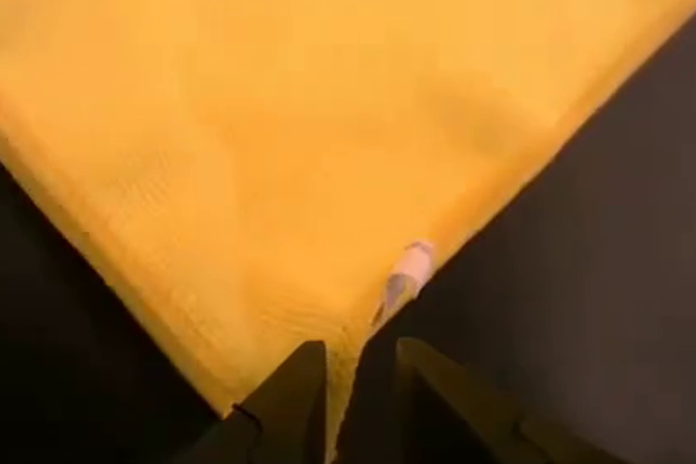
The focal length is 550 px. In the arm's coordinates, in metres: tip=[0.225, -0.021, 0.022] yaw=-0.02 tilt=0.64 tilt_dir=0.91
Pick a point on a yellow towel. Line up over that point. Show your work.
Yellow towel: at (261, 121)
Where the gripper would land: (290, 357)
Gap right in the image ~ -0.012 m
Gap up in the image ~ 0.058 m
Image right, in the arm's axes = (cos(yaw), sin(yaw)) = (cos(-0.02), sin(-0.02)) = (1.000, -0.020)
Image up, in the arm's axes = (-sin(yaw), cos(yaw)) = (0.020, 1.000)
Move = gap right * image right + gap up * image up = -0.012 * (1.000, -0.020) + 0.058 * (0.020, 1.000) = (-0.011, 0.058) m
Goal = tip + move = (0.225, -0.021) + (-0.011, 0.058) = (0.214, 0.037) m
Length of the move = sqrt((-0.011)**2 + 0.058**2) = 0.059 m
Already lined up (within 0.02 m)? 0.059 >= 0.02, so no
